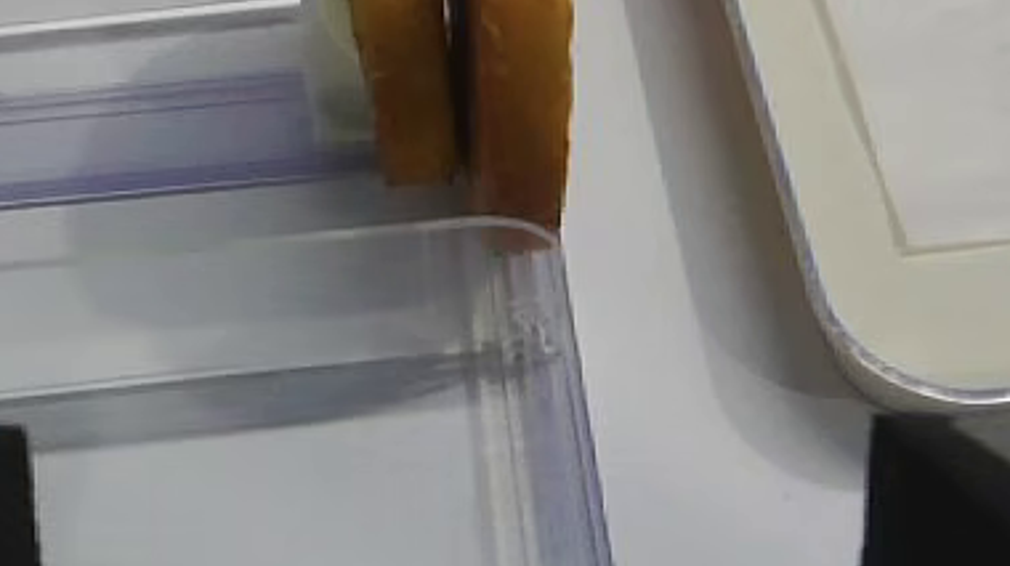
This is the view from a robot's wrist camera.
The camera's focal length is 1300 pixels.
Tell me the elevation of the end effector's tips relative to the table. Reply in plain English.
The tips are 6.5 in up.
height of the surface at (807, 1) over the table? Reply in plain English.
Its height is 0.0 in.
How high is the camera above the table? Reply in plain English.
The camera is at 11.1 in.
